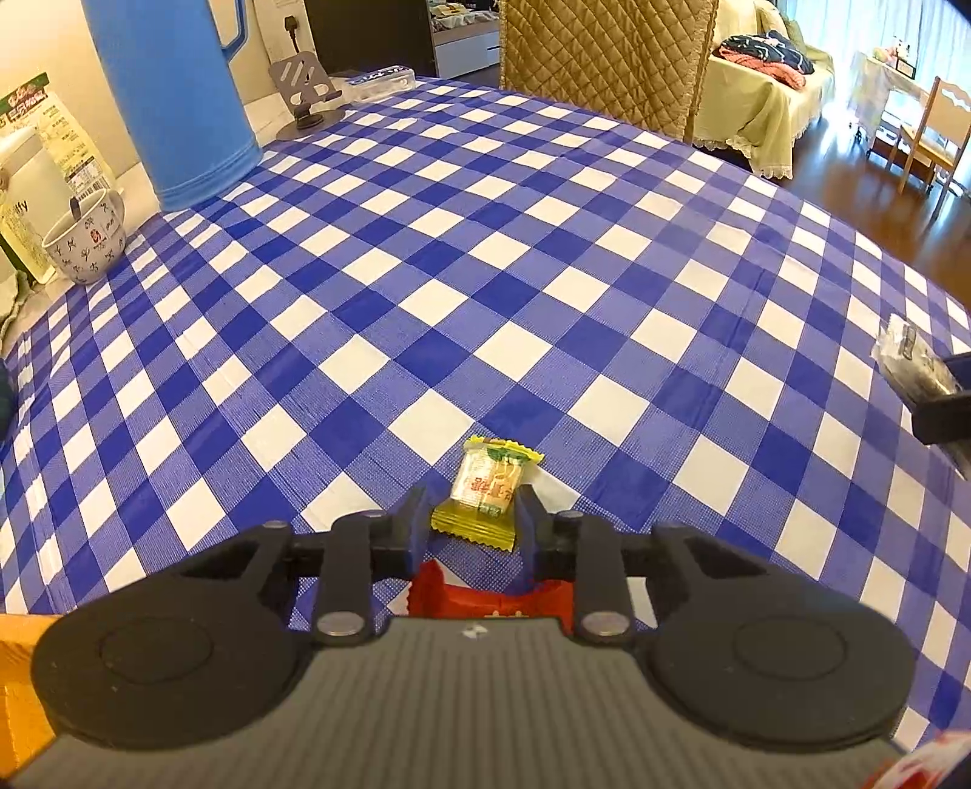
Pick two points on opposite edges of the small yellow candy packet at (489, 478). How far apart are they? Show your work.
True span: about 3.8 cm
Edge pixels: (469, 539), (503, 440)
Span in the image = sqrt((503 - 469)^2 + (539 - 440)^2) = 105 px
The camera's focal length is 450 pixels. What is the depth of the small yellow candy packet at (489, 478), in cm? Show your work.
Distance from the camera = focal length * true span / span in the image = 450 * 3.8 / 105 = 16.3 cm
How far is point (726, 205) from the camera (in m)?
0.28
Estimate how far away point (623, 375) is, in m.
0.20
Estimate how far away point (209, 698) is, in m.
0.04
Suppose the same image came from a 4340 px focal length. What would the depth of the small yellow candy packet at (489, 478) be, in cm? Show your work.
Distance from the camera = focal length * true span / span in the image = 4340 * 3.8 / 105 = 157.1 cm
